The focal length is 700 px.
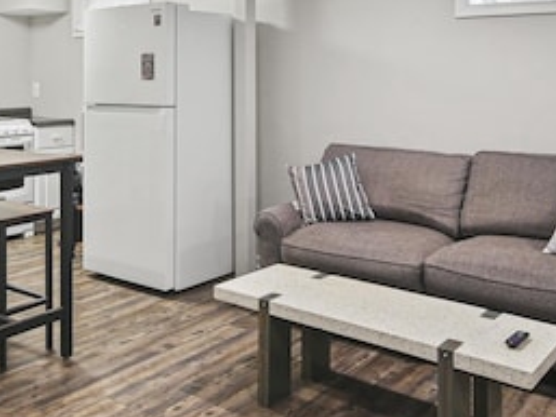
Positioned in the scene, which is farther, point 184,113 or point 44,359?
point 184,113

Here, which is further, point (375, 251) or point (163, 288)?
point (163, 288)

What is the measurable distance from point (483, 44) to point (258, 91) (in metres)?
1.60

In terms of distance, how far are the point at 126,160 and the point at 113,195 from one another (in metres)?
0.27

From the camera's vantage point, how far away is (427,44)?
4204 millimetres

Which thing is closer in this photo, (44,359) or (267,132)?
(44,359)

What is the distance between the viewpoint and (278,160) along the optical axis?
16.2 ft

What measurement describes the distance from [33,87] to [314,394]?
14.8 feet

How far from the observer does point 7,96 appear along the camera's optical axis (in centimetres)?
626

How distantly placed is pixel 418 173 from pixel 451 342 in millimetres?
1739

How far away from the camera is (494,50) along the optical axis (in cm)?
399

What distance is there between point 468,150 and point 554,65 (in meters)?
0.66

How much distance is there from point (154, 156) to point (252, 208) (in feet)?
2.81

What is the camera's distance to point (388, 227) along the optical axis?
3931 millimetres

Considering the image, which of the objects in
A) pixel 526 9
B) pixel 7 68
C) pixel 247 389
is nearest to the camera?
pixel 247 389

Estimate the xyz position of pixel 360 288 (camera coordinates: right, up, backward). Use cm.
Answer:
(34, -32, -309)

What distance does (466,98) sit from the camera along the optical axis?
4136 millimetres

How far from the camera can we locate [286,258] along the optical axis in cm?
384

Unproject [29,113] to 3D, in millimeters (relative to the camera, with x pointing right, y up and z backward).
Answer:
(-2359, 899, -6407)

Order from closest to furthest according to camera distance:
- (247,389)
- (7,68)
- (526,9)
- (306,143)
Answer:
(247,389), (526,9), (306,143), (7,68)

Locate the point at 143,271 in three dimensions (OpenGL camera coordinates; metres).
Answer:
(-0.85, -0.38, -4.45)

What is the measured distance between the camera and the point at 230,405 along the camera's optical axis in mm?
3052

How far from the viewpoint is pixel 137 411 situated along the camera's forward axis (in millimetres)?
2955
